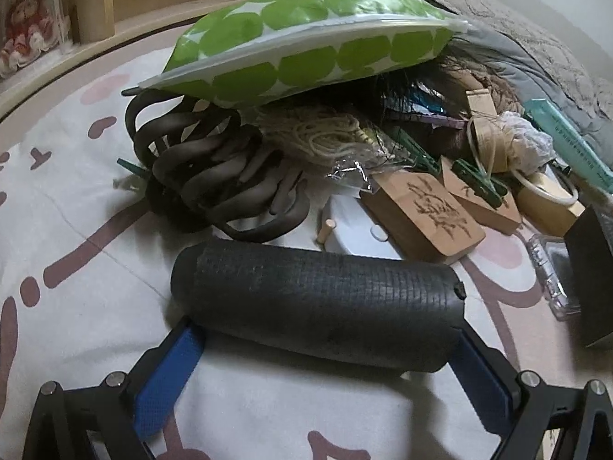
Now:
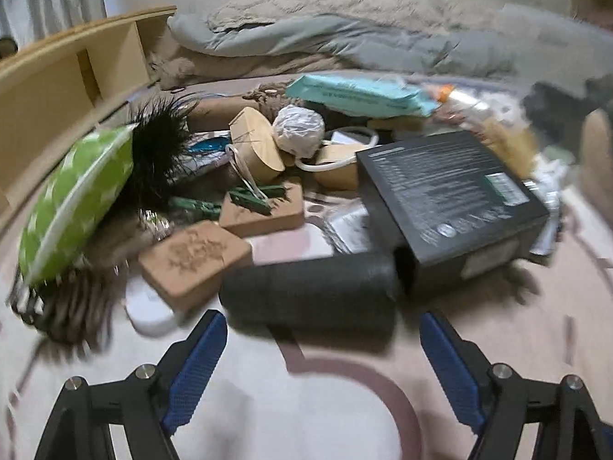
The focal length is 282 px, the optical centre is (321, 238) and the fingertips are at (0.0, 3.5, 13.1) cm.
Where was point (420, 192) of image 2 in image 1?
out of view
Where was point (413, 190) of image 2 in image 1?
out of view
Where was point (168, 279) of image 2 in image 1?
[425, 226]
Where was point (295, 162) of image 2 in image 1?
[510, 169]
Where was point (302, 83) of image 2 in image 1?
[540, 105]
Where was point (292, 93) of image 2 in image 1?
[526, 106]
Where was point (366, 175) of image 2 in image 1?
[598, 230]
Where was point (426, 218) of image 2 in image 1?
out of view
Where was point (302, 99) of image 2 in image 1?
[533, 118]
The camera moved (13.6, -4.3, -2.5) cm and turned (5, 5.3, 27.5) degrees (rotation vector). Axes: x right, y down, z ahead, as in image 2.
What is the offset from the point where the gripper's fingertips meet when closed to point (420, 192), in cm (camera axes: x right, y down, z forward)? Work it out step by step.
Match in image 1: out of view, so can't triangulate
Depth: about 14.7 cm
Right of the camera: about 5.5 cm
Down from the camera: about -2.5 cm
Offset = (right, down, depth) - fingertips = (5.5, -2.5, 14.7) - (0.0, 3.5, 13.1) = (5.5, -6.0, 1.6) cm
Between the fingers? no
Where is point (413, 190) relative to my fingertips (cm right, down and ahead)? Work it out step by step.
Match in image 1: out of view, so can't triangulate
Depth: about 15.0 cm
Right of the camera: about 5.2 cm
Down from the camera: about -2.7 cm
Offset = (right, down, depth) - fingertips = (5.2, -2.7, 15.0) - (0.0, 3.5, 13.1) = (5.2, -6.2, 1.9) cm
Between the fingers? no
